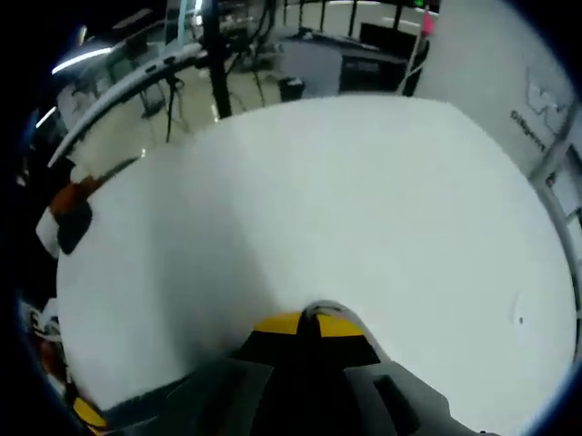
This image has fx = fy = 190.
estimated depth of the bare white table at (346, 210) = 16.7 centimetres.
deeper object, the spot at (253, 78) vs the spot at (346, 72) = The spot at (253, 78).
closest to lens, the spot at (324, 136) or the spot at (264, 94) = The spot at (324, 136).
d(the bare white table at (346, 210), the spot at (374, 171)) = 6.8 centimetres.
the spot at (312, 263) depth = 14.1 centimetres.
